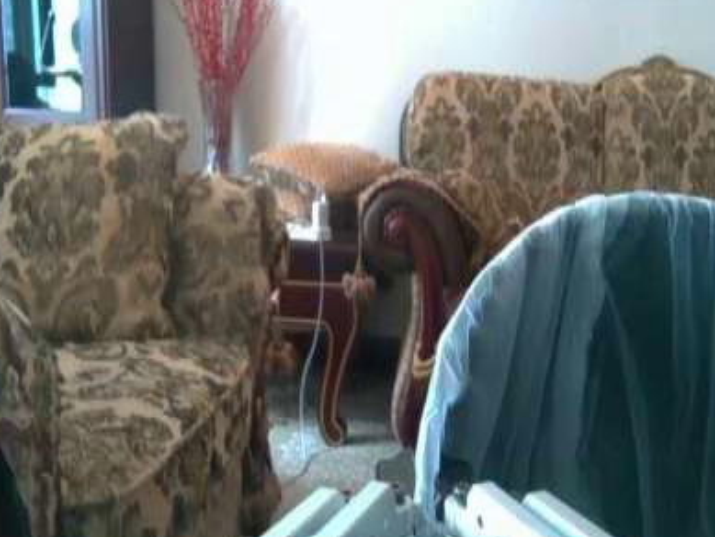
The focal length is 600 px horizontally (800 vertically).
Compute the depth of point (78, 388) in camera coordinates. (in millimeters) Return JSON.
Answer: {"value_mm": 866}
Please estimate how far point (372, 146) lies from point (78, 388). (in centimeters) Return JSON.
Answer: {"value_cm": 189.6}
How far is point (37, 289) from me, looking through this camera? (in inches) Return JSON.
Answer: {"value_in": 43.2}
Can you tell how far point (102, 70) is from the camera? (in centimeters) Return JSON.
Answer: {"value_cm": 231.7}
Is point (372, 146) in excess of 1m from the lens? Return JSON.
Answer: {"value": true}
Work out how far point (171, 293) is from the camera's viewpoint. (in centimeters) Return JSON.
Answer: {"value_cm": 122.0}
